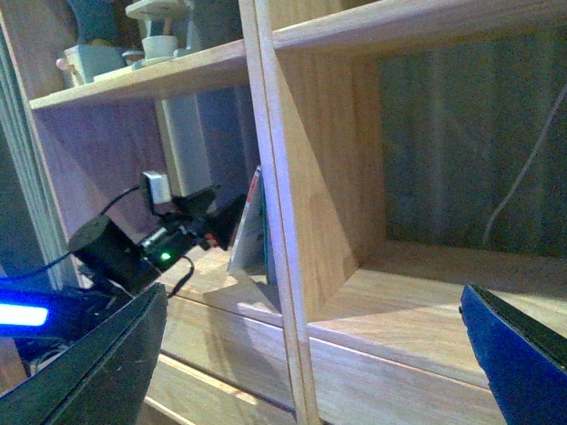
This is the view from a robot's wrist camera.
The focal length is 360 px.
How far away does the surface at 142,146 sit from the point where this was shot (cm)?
90 centimetres
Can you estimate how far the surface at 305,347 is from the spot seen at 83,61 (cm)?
64 centimetres
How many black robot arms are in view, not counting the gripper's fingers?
One.
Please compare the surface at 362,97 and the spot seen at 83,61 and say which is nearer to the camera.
The surface at 362,97
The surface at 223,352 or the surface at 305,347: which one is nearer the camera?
The surface at 305,347
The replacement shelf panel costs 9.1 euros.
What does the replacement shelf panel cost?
9.1 euros.
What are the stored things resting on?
Wooden shelves.
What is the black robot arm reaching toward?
It is reaching toward a thin, book-like item standing on a shelf in the wooden unit.
